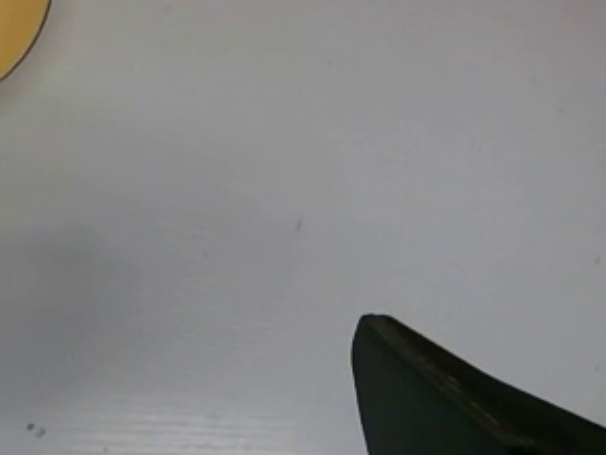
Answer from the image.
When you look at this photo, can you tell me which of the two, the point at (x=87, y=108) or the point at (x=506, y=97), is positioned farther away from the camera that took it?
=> point at (x=506, y=97)
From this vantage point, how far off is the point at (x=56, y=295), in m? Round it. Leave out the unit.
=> 0.31
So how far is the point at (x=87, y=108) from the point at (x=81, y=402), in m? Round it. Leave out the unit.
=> 0.12
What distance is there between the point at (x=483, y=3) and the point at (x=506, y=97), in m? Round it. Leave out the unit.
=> 0.05
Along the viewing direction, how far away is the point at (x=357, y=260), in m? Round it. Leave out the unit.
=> 0.38
